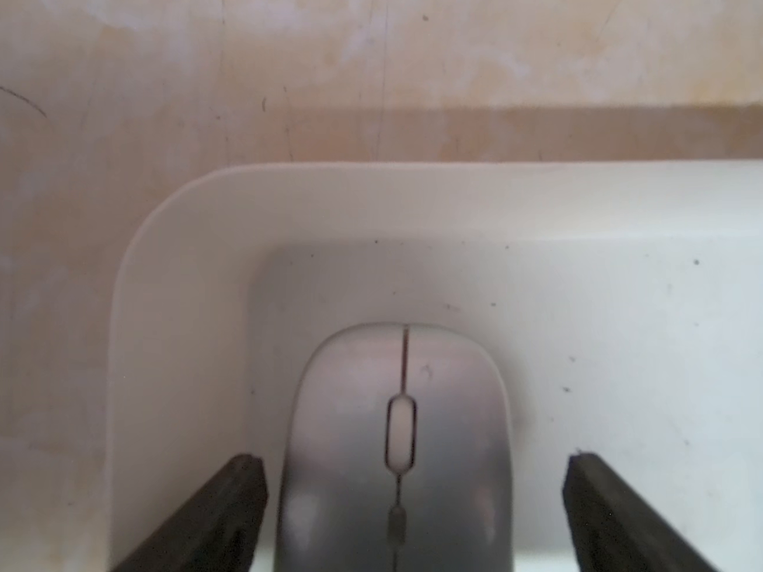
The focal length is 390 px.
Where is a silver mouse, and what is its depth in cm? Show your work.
Position in the image: (391, 372)
Opposite edges: (283, 466), (510, 468)
Span in the image = √((510 - 283)² + (468 - 466)²) = 227 px
Physical span ≈ 5.3 cm
Distance from the camera = focal length × physical span / span in the image = 390 × 5.3 / 227 = 9.1 cm
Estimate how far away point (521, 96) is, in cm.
12.6
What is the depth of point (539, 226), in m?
0.12
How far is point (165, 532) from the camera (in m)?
0.07
